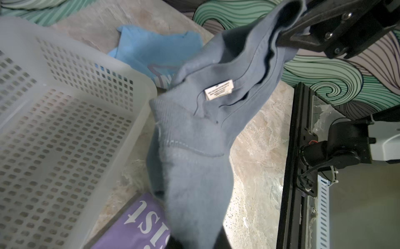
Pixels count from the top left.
- foreground pick, the spot at (247, 80) vs the basket at (139, 100): spot at (247, 80)
- the basket at (139, 100) / the spot at (74, 153) distance (cm): 14.9
- distance from camera to the spot at (260, 53) (cm): 15.1
- point-to-point distance the spot at (254, 8)–the spot at (187, 109) (cm): 56.4
- depth excess of the spot at (254, 8) over the spot at (74, 153) (cm): 22.4
- depth to the spot at (208, 70) (cm): 12.9
